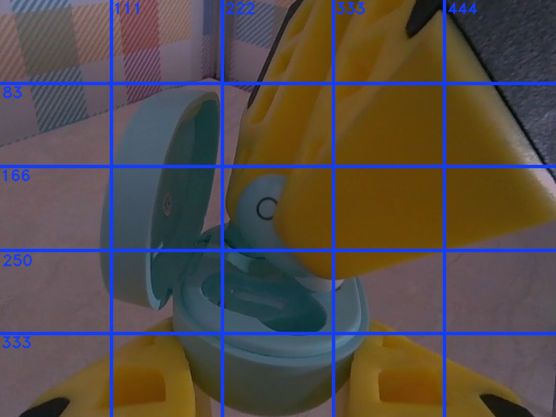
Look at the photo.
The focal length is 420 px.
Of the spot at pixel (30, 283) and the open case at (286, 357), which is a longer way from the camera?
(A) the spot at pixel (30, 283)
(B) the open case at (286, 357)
(A)
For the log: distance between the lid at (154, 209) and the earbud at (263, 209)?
20 millimetres
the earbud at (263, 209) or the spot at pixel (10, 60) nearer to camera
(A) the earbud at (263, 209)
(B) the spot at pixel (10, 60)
(A)
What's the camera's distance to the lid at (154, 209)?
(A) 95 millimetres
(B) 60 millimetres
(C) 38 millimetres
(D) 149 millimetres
(B)
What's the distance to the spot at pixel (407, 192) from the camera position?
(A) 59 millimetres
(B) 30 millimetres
(A)
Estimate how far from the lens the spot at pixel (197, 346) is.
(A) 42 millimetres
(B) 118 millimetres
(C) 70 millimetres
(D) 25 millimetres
(C)
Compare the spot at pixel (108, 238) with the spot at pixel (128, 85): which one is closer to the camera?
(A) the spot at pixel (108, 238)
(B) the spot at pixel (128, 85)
(A)
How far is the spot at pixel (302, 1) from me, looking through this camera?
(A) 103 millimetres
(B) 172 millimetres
(A)
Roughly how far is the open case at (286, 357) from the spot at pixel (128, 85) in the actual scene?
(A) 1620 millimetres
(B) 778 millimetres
(B)
